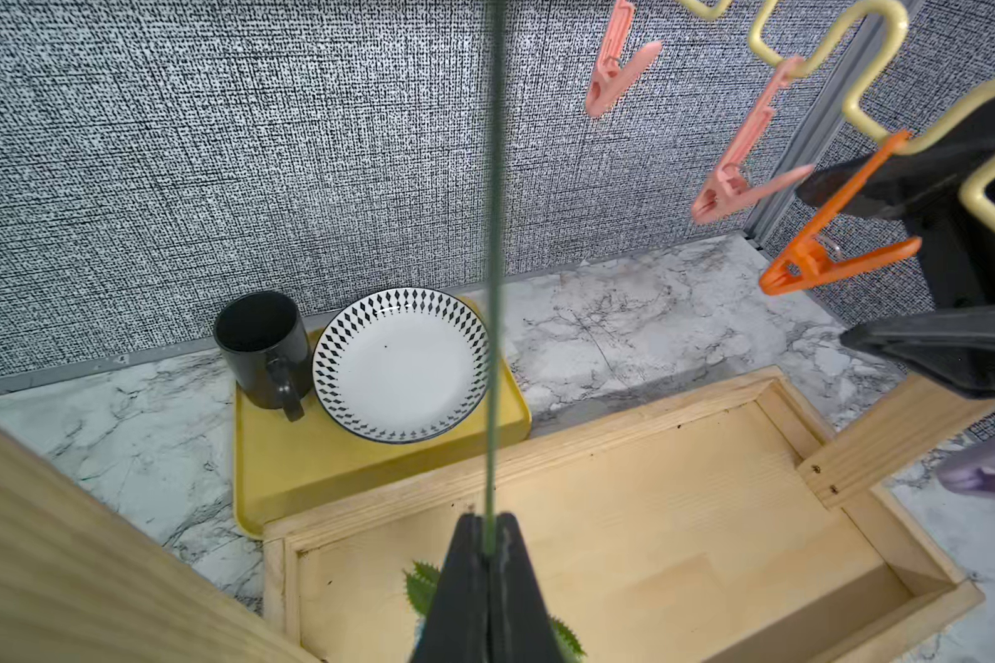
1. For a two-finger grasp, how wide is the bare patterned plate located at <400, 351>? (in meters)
about 0.196 m
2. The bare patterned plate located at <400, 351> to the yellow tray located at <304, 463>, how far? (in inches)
about 6.1 in
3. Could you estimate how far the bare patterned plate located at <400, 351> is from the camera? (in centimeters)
about 51.4 cm
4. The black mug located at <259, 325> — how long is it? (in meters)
about 0.131 m
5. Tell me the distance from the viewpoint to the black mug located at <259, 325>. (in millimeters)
about 452 mm
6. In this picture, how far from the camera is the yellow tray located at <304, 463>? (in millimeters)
about 421 mm
